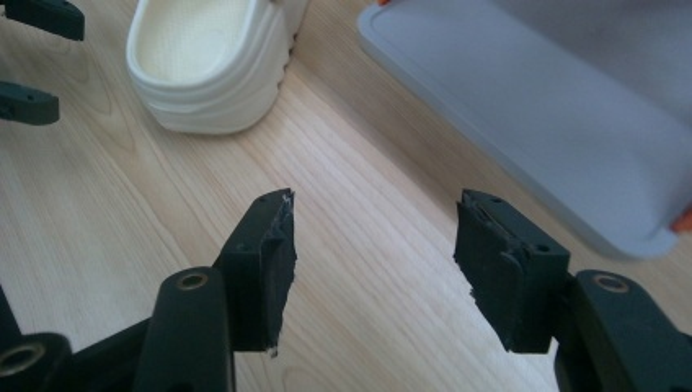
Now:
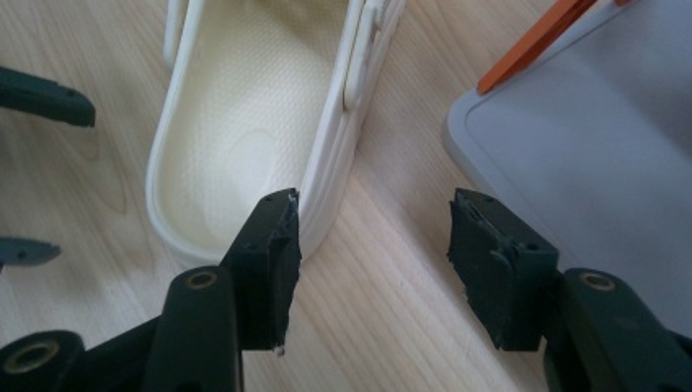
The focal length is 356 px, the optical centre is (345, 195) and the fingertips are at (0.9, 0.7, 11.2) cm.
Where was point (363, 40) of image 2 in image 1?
out of view
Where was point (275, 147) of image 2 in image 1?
[224, 37]
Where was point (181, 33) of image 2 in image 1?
out of view
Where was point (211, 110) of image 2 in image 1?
[176, 19]
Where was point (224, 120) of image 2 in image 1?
[186, 26]
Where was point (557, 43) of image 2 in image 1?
out of view
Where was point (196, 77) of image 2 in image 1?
out of view
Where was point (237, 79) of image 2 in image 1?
out of view
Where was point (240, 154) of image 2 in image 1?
[198, 41]
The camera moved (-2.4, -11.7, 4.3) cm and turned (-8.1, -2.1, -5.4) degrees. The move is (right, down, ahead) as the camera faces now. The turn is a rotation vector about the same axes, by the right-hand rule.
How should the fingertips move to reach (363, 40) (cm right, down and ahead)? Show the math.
Same point in image 1: out of view, so can't triangulate
Depth by eye ~ 14.0 cm
Right of the camera = (x - centre x) * depth / focal length = (363 - 345) * 14.0 / 356 = 0.7 cm
Down from the camera = (y - centre y) * depth / focal length = (40 - 195) * 14.0 / 356 = -6.1 cm
From the fingertips = (right, down, depth) - fingertips = (0.7, -6.1, 14.0) - (0.9, 0.7, 11.2) = (-0.2, -6.8, 2.8) cm
Would closing now pinch that exact spot? no
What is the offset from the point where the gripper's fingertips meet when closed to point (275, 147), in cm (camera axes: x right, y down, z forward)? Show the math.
Same point in image 1: (224, 37)
Lens distortion: small
With the camera's turn undone = (224, 37) rotated by (8.1, 2.1, 5.4) degrees = (248, -37)
Parallax in y = -37 - 147 = -184 px
Pixels from centre = -37 - 195 = -232 px
Depth = (focal length * move down - pixels from centre * move ahead) / parallax = (356 * (-11.7) - (-232) * 4.3) / (-184) = (-4165.2 - (-997.6)) / (-184) = -3167.6 / (-184) = 17.2 cm
Right of the camera = (x - centre x) * depth / focal length = (275 - 345) * 17.2 / 356 = -3.4 cm
Down from the camera = (y - centre y) * depth / focal length = (147 - 195) * 17.2 / 356 = -2.3 cm
From the fingertips = (right, down, depth) - fingertips = (-3.4, -2.3, 17.2) - (0.9, 0.7, 11.2) = (-4.3, -3.0, 6.0) cm
Would closing now pinch that exact spot? no
